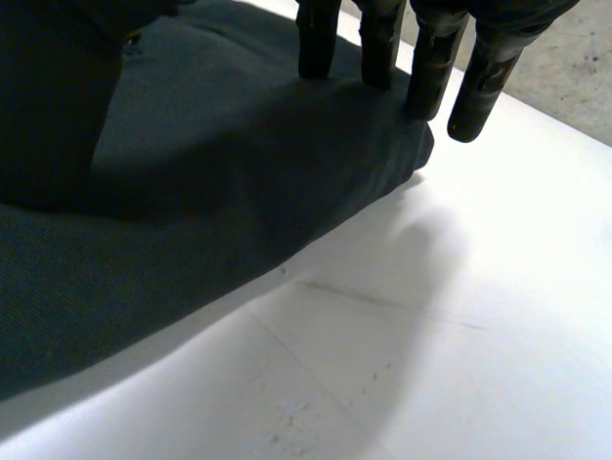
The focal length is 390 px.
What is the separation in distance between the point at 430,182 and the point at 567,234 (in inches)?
3.76

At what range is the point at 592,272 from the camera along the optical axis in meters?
0.22

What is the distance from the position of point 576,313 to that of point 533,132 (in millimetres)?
292

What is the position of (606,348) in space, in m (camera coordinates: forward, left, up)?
(0.172, -0.135, -0.053)

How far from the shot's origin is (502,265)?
0.647ft

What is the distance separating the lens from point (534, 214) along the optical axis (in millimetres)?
253

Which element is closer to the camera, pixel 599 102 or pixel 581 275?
pixel 581 275

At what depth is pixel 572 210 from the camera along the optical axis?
277 millimetres

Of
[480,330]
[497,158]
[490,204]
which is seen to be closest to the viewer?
[480,330]

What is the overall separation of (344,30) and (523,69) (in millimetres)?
248

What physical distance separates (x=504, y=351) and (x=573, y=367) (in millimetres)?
32

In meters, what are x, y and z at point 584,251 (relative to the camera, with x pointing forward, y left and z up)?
(0.235, -0.171, -0.013)

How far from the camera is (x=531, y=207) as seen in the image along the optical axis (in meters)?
0.26

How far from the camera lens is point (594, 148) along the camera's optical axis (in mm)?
447

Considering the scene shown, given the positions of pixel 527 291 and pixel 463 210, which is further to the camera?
pixel 463 210

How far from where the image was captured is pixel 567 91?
0.49 m

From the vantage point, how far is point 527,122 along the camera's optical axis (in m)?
0.43

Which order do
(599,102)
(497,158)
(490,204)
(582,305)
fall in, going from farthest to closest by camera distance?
(599,102), (497,158), (490,204), (582,305)

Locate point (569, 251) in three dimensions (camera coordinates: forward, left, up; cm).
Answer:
(23.0, -15.8, -1.3)

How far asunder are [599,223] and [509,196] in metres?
0.07

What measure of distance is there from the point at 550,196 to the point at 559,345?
15.9 cm

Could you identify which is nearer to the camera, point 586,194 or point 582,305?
point 582,305

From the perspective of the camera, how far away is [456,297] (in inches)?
6.66
